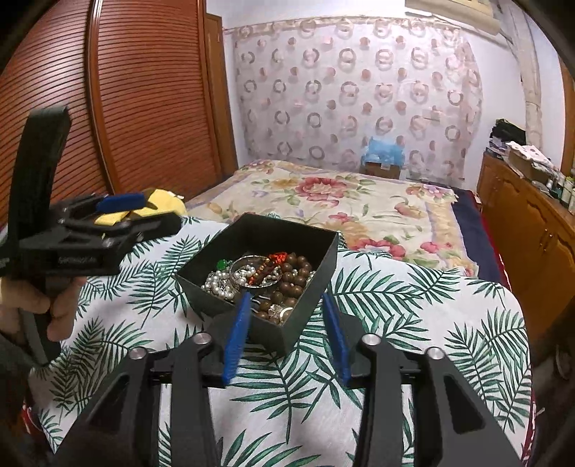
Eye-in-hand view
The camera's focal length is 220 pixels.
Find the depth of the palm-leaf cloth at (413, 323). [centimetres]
19.2
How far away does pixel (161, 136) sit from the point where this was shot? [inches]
33.7
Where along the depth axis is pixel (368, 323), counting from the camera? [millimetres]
202
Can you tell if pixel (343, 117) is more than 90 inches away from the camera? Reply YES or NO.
NO
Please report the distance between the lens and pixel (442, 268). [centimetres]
58.7
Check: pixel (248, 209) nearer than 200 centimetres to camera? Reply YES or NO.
YES
